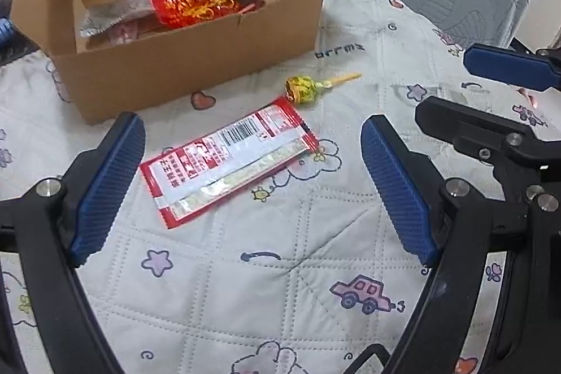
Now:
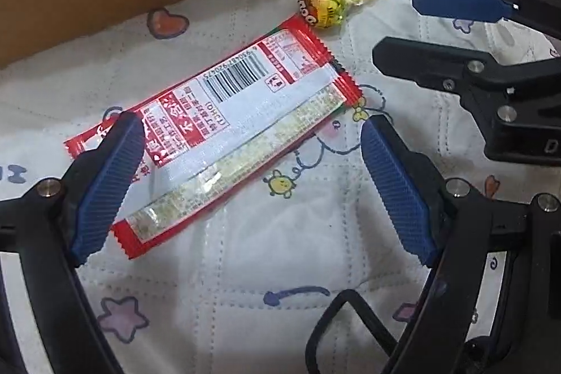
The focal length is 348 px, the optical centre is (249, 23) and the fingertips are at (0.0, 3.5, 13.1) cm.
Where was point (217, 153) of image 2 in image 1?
[223, 173]
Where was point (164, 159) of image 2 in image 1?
[194, 174]
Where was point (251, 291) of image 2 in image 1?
[234, 252]
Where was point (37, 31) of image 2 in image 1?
[125, 103]
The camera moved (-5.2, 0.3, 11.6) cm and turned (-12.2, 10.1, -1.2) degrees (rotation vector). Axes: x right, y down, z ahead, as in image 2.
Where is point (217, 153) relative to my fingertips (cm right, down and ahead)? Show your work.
Match in image 1: (223, 173)
Lens distortion: too large to triangulate
Depth by eye ≈ 14.2 cm
Right of the camera ≈ -1.4 cm
Down from the camera ≈ 5.6 cm
From the fingertips = (right, down, depth) - fingertips = (-1.4, 5.6, 14.2) - (0.0, 3.5, 13.1) = (-1.4, 2.1, 1.1) cm
If I closed now, would that point be between the fingertips? no
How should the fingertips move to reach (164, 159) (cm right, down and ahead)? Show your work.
Match in image 1: (194, 174)
Lens distortion: too large to triangulate
Depth by eye ≈ 13.6 cm
Right of the camera ≈ -3.6 cm
Down from the camera ≈ 5.7 cm
From the fingertips = (right, down, depth) - fingertips = (-3.6, 5.7, 13.6) - (0.0, 3.5, 13.1) = (-3.6, 2.2, 0.5) cm
If I closed now, would that point be between the fingertips? no
